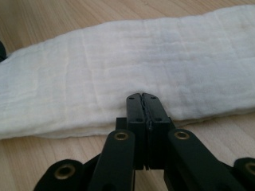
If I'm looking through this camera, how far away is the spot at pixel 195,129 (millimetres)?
109
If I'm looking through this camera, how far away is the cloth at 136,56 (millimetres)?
131
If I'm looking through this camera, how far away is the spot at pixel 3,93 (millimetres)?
101
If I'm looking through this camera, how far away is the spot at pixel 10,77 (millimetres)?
109
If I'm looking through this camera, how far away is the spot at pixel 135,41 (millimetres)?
138
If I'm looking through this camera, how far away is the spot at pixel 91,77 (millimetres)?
122
